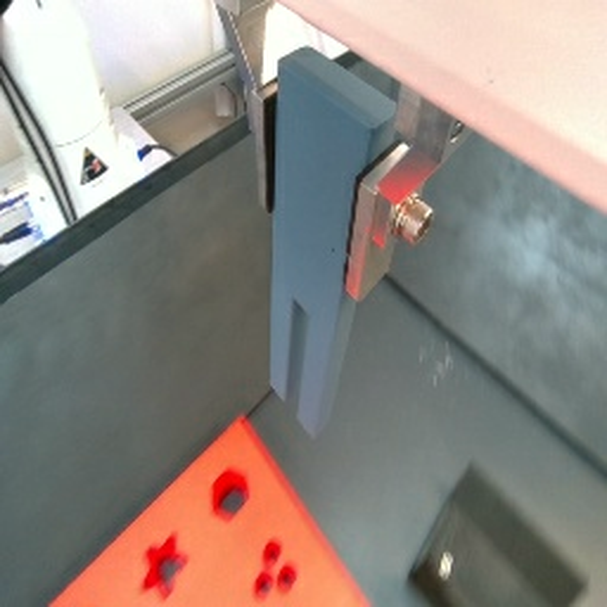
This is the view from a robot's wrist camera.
Camera-wise, the point at <207, 586> or the point at <385, 454>, which is closer?
point at <207, 586>
Looking at this photo, what's the depth of the point at <560, 380>, in inches?
17.0
Where along the depth axis is the point at <494, 456>, counting from the camera, in inches?
16.7
How far away from the viewer does the point at <316, 114> sit, in inches?
4.7
depth from camera for the point at <603, 326>
In inches, please.
16.4
Say the depth of the point at <133, 449>. In inches, please.
14.4
